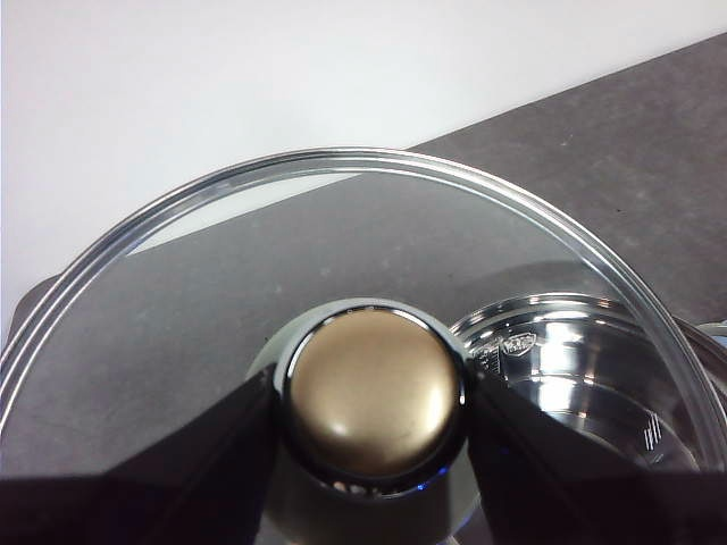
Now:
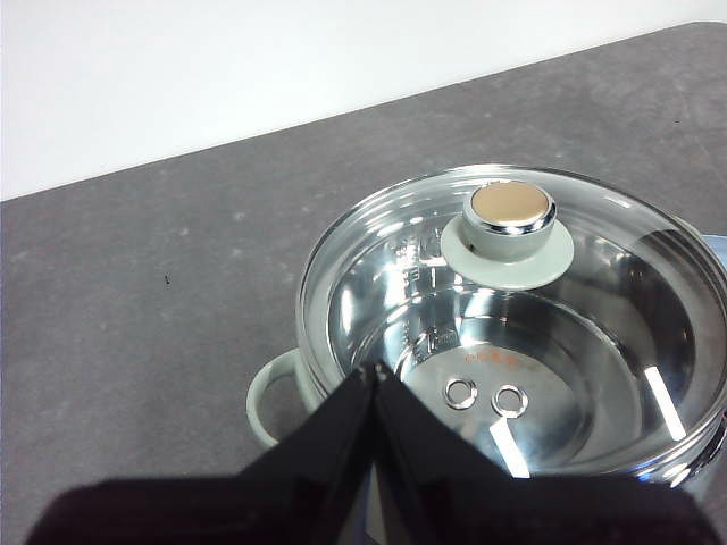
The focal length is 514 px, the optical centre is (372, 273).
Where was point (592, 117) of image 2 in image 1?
[678, 144]
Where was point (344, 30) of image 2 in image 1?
[416, 72]
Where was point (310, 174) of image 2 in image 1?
[388, 222]
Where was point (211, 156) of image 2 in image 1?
[296, 203]
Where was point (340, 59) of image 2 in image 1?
[412, 99]
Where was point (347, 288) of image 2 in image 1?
hidden
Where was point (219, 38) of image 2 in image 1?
[298, 98]
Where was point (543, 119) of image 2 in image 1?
[624, 149]
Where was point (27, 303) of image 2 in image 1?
[154, 365]
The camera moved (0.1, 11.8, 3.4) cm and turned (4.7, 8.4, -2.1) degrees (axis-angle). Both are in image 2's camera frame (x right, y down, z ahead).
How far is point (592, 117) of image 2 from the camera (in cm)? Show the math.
In image 1: (678, 144)
Lens distortion: small
With the camera's turn undone = (678, 144) rotated by (-4.7, -8.4, 2.1) degrees = (583, 204)
Disparity in y = 204 - 117 = 87 px
Pixels from centre = 204 - 273 = -69 px
Depth = (focal length × move down - pixels from centre × move ahead) / disparity = (514 × 11.8 - (-69) × 3.4) / 87 = (6065.2 - (-234.6)) / 87 = 6299.8 / 87 = 72.4 cm
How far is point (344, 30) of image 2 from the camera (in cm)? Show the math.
In image 1: (416, 72)
Lens distortion: small
With the camera's turn undone = (416, 72) rotated by (-4.7, -8.4, 2.1) degrees = (347, 120)
Disparity in y = 120 - 30 = 90 px
Pixels from centre = 120 - 273 = -153 px
Depth = (focal length × move down - pixels from centre × move ahead) / disparity = (514 × 11.8 - (-153) × 3.4) / 90 = (6065.2 - (-520.2)) / 90 = 6585.4 / 90 = 73.2 cm
